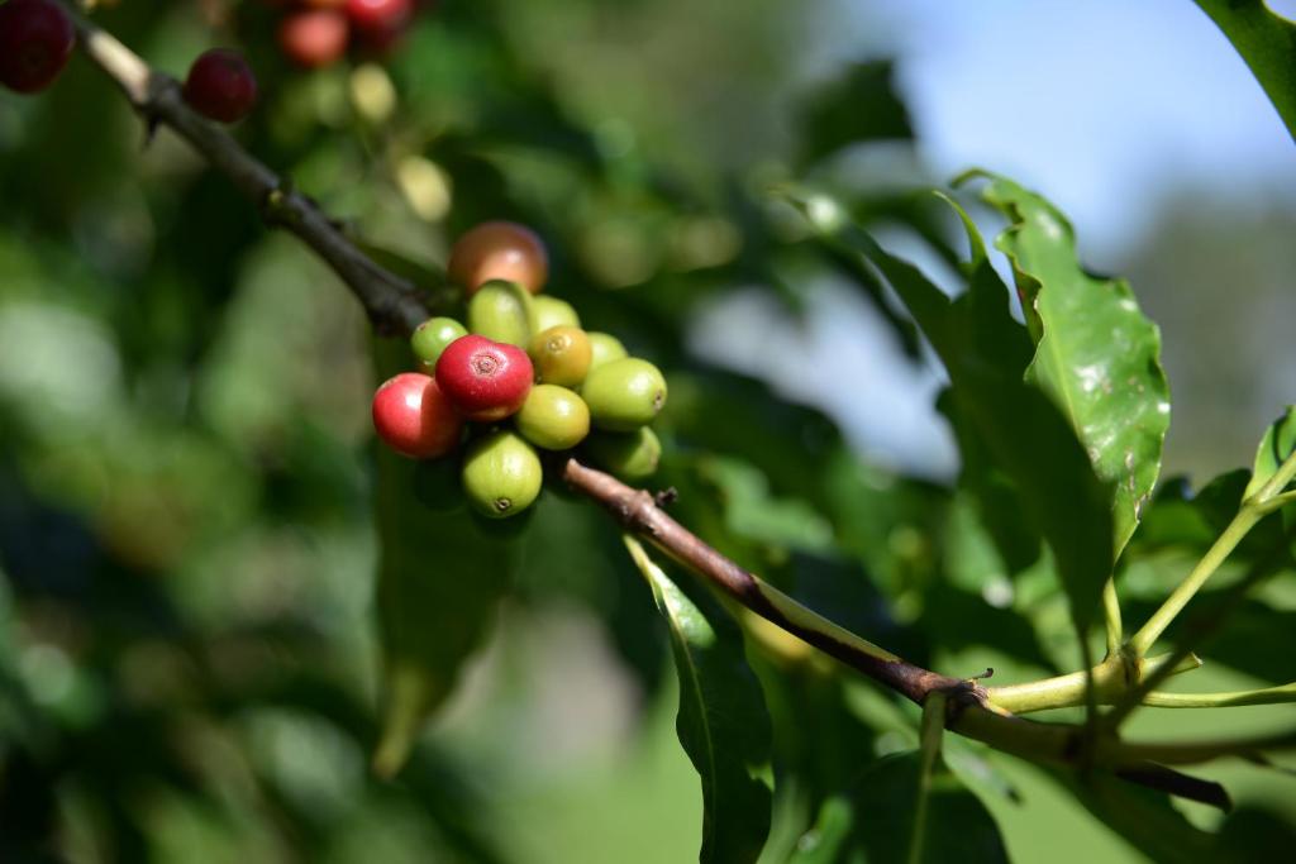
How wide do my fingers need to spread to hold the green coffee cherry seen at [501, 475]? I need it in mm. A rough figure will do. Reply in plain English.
The green coffee cherry seen at [501, 475] measures 12 millimeters across.
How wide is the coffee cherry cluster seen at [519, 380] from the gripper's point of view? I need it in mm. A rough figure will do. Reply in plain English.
The breadth of the coffee cherry cluster seen at [519, 380] is about 40 millimeters.
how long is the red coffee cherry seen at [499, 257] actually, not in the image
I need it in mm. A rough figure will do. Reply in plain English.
From one end to the other, the red coffee cherry seen at [499, 257] is roughly 16 millimeters.
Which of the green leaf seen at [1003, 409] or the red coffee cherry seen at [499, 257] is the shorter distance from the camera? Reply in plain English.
Looking at the green leaf seen at [1003, 409] and the red coffee cherry seen at [499, 257], the camera sits closer to the green leaf.
